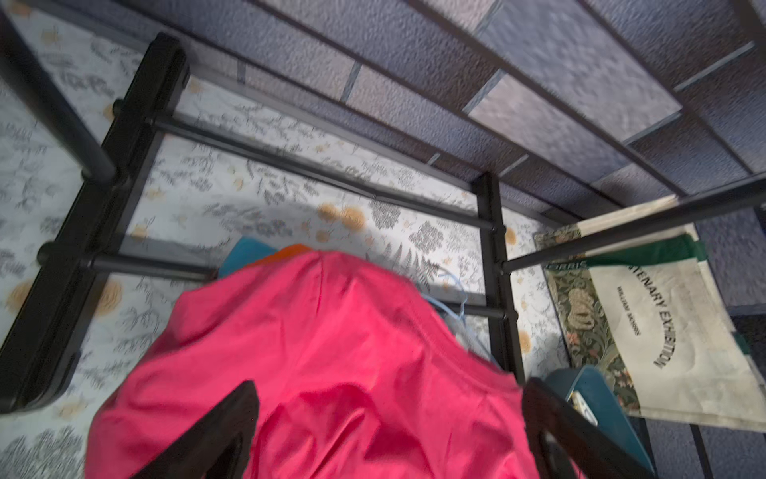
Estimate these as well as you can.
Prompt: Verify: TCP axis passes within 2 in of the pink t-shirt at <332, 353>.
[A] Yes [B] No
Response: B

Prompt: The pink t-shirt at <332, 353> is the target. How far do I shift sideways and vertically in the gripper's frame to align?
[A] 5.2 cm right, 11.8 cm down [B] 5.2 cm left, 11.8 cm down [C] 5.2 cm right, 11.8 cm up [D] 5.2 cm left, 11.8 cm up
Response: B

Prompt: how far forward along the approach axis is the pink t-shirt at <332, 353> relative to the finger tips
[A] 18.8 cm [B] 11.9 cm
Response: B

